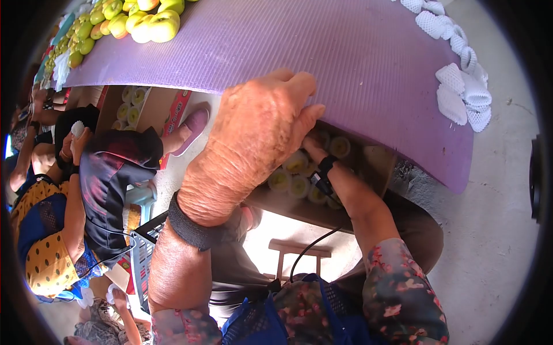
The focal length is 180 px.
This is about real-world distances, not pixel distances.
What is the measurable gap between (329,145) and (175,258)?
1.830ft

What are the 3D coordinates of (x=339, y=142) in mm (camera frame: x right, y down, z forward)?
(223, -126, 577)

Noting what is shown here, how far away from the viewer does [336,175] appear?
0.37 meters

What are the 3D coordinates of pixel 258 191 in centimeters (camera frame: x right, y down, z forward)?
(-5.7, 4.4, 60.8)

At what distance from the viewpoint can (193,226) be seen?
0.13 m

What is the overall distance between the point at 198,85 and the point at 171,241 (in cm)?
20.9

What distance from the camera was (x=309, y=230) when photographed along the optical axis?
68.7 centimetres

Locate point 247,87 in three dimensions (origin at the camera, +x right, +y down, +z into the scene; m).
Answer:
(-0.020, -0.067, 0.116)

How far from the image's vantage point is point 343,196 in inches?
13.59

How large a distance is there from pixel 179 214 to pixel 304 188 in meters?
0.50

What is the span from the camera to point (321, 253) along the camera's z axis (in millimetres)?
659

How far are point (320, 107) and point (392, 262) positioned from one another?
0.21m

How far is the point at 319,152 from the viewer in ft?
1.40

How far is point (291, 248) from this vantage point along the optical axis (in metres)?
0.66

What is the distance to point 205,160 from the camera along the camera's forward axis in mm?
129

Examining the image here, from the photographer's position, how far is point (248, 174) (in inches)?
5.03
